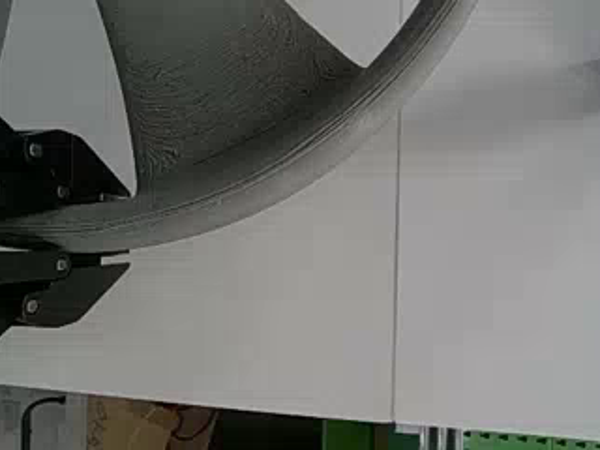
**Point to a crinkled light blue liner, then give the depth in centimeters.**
crinkled light blue liner not found

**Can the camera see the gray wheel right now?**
yes

